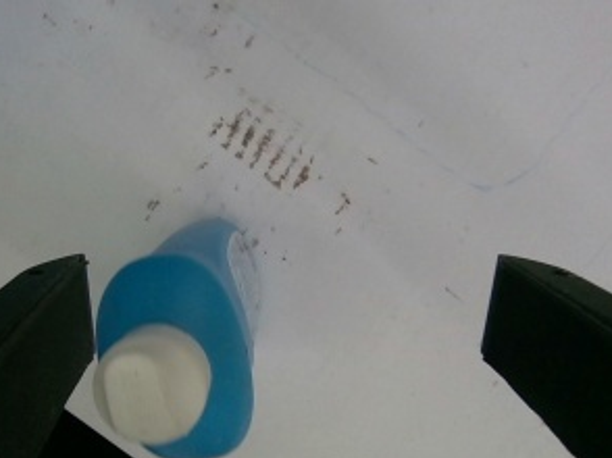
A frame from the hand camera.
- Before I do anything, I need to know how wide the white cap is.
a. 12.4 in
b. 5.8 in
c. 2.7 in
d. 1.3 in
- d
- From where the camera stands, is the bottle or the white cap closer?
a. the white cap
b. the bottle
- a
